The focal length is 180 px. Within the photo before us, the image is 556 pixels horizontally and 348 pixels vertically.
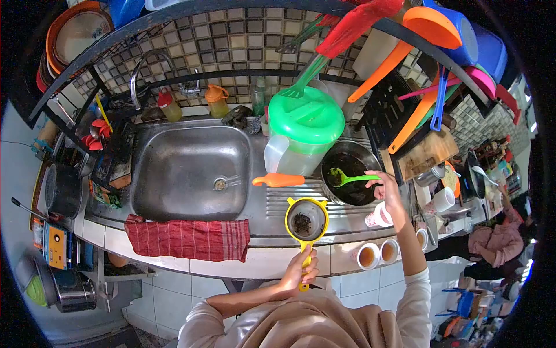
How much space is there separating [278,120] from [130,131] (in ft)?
2.21

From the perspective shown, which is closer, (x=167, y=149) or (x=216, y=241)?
(x=216, y=241)

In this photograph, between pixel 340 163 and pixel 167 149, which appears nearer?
pixel 340 163

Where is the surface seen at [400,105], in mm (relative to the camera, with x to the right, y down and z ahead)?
(319, -181, 325)

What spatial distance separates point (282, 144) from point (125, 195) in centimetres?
61.7

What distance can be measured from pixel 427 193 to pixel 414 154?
340mm

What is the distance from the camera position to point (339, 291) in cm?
116.7

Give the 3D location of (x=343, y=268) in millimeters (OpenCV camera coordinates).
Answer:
(211, 260, 442)

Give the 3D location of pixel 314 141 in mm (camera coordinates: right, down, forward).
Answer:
(85, -74, 338)

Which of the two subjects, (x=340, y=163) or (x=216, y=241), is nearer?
(x=216, y=241)

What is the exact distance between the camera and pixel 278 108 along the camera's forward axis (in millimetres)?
316

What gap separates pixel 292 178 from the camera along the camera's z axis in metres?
0.38

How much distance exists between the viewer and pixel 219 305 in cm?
32.0

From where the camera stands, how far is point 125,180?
1.671 ft

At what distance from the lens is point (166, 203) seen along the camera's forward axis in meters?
0.62

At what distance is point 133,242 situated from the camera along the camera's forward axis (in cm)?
42.9

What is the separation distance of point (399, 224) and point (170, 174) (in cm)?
81.1

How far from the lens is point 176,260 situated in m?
0.43

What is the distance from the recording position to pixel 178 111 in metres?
0.60

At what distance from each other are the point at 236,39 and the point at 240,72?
12.4 centimetres

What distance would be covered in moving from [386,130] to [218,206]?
1.993 feet
